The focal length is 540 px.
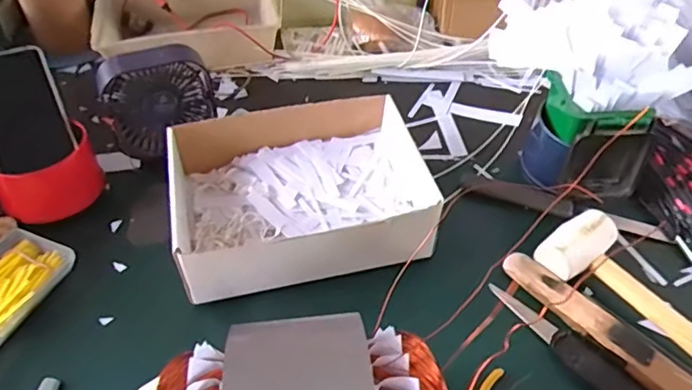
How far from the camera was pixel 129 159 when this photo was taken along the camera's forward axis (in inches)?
25.11

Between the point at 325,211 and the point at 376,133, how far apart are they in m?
0.138

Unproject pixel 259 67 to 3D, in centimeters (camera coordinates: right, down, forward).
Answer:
(-12.2, -18.0, 76.6)

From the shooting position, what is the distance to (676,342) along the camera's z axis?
481mm

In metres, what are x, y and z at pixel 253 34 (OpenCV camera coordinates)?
(-0.132, -0.228, 0.773)

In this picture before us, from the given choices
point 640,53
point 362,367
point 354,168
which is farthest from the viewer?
point 354,168

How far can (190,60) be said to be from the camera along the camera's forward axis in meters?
0.610

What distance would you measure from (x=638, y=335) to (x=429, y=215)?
0.694 ft

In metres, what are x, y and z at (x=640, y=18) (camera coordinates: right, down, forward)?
(0.275, -0.164, 0.505)

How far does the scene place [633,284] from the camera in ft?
1.695

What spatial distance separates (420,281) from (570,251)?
147 millimetres

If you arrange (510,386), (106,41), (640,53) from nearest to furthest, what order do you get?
(510,386) < (640,53) < (106,41)

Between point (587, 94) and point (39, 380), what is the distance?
56.7 centimetres

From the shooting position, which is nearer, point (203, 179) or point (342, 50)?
point (203, 179)

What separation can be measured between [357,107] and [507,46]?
0.587ft

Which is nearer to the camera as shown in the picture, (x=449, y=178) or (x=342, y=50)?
(x=449, y=178)

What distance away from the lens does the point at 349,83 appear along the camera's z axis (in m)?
0.769

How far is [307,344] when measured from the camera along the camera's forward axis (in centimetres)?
28.0

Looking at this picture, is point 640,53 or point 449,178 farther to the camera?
point 449,178

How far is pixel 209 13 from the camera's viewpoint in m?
0.825

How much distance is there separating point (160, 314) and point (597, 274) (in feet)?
1.376

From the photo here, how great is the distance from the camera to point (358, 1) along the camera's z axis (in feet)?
2.610

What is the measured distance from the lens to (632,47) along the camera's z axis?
1.664 ft
